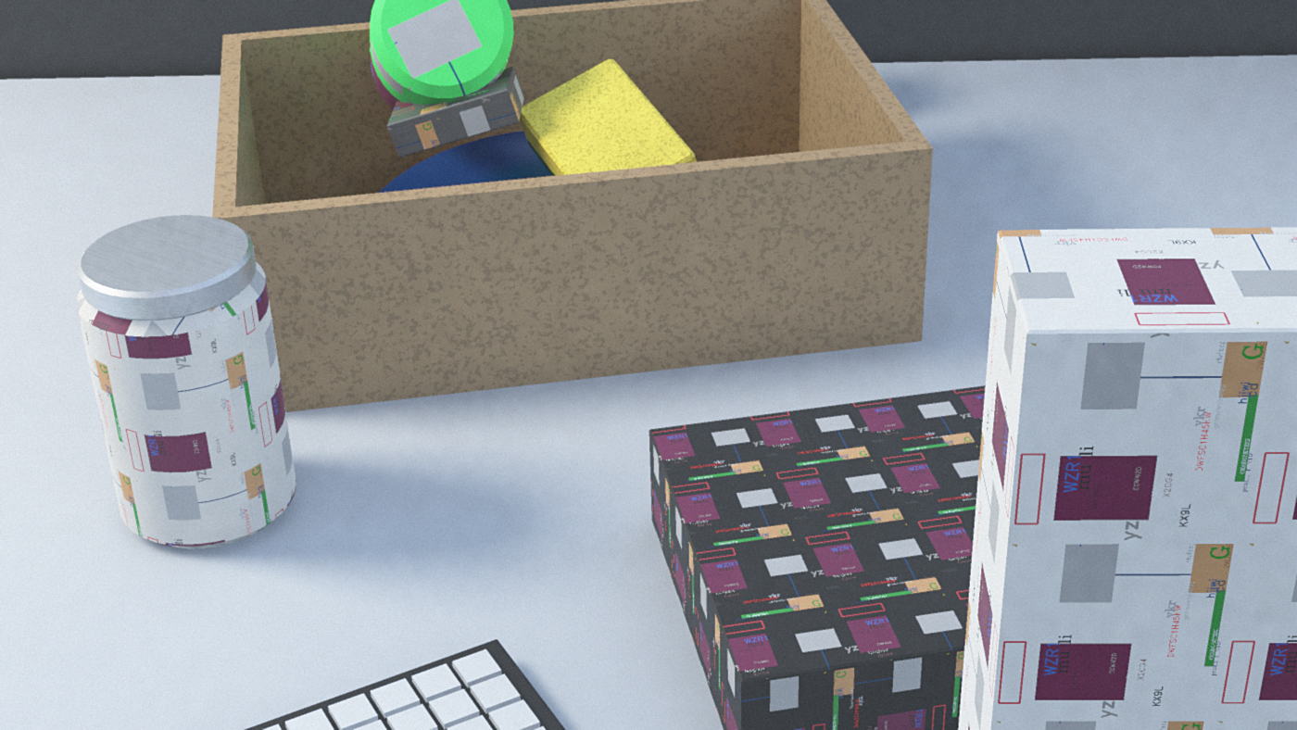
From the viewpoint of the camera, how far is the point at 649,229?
1.006 metres

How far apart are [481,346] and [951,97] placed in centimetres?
49.6

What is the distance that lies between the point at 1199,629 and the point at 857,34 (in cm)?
93.9

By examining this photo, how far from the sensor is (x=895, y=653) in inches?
29.79

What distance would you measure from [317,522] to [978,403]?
33.1 centimetres

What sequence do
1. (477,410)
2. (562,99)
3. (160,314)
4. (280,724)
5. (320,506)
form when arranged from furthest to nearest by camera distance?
(562,99) > (477,410) > (320,506) > (160,314) > (280,724)

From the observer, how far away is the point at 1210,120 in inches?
51.93

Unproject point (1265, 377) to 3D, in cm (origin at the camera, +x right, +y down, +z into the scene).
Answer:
(16.3, 0.3, 49.7)

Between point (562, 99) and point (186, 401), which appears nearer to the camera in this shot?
point (186, 401)

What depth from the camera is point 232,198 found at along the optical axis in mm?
979

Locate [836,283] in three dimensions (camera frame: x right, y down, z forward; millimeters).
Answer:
(104, -45, 1043)

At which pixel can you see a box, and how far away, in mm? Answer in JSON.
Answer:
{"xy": [456, 116], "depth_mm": 1084}

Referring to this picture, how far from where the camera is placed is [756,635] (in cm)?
76.9

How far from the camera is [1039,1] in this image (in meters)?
1.406

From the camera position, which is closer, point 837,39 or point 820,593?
point 820,593

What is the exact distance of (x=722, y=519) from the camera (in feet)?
2.748

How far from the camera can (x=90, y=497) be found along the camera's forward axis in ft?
3.151

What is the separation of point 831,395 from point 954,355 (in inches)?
3.23
